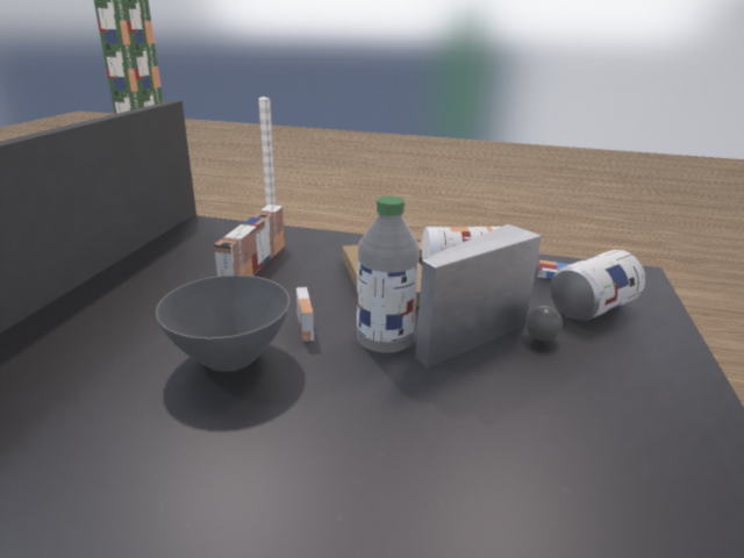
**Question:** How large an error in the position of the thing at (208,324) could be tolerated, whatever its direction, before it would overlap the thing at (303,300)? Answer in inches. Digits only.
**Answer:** 0.9

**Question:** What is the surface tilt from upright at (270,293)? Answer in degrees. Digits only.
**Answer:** 21

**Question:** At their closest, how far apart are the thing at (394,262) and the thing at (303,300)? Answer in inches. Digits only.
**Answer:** 2.1

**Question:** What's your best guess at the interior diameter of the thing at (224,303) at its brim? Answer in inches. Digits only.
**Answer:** 5.4

